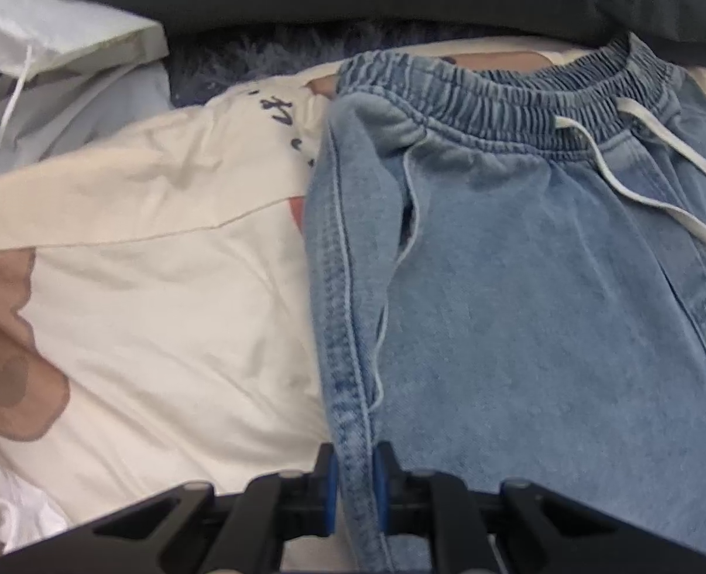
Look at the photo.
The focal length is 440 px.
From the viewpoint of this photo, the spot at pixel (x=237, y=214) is 20.8 cm away.
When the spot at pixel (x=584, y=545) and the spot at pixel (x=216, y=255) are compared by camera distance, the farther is the spot at pixel (x=216, y=255).
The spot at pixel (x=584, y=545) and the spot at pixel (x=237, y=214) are 19.7 cm apart.
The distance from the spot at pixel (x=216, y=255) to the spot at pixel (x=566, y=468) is 20.8 cm.
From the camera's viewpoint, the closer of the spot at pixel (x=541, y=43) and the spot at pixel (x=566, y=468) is the spot at pixel (x=566, y=468).
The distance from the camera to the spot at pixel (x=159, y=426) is 17.0 cm.
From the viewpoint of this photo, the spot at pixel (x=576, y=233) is 23.0 cm away.
